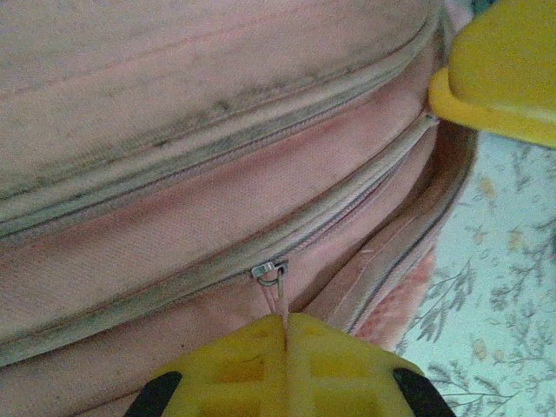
Depth reading at the surface at 64,274?
a) 3.0 inches b) 1.6 inches c) 0.9 inches d) 0.5 inches
Answer:
a)
Give me the depth of the surface at 205,283.
a) 3.5 inches b) 1.7 inches c) 0.9 inches d) 0.4 inches
Answer:
a)
How far back from the lens is the surface at 402,124?
a) 2.7 inches b) 4.8 inches
Answer:
b)
What's the depth of the surface at 316,184 in this frame?
a) 2.9 inches b) 5.8 inches c) 4.1 inches
Answer:
c)
Find the depth of the surface at 29,310.
a) 5.7 inches b) 21.9 inches c) 2.9 inches d) 11.2 inches
Answer:
c)
Find the depth of the surface at 344,339.
a) 6.0 inches b) 3.0 inches
Answer:
b)
What's the z-distance of the surface at 416,247 from the camera?
a) 0.7 inches b) 4.9 inches c) 1.3 inches d) 2.5 inches
Answer:
b)
Estimate the distance that separates the surface at 402,124 and the surface at 29,310.
a) 4.9 inches b) 8.9 inches
Answer:
a)
